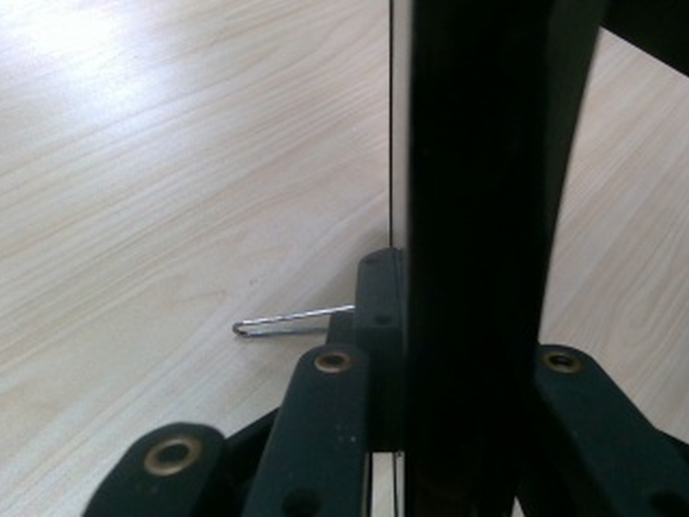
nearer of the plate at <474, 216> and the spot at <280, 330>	plate at <474, 216>
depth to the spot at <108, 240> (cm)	24.5
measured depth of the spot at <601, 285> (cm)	26.1
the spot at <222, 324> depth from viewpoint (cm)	22.7
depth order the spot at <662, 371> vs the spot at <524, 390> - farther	spot at <662, 371>
